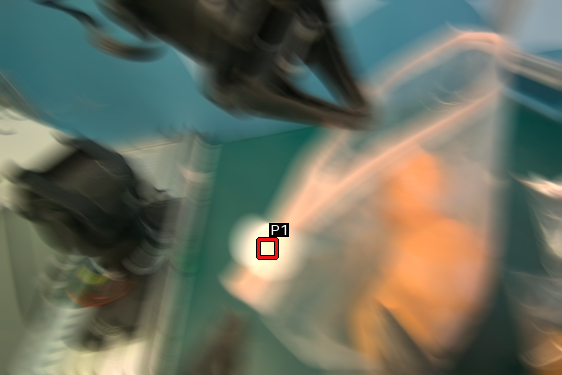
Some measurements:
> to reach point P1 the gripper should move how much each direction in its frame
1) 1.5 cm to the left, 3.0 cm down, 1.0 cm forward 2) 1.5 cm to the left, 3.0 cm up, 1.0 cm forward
2)
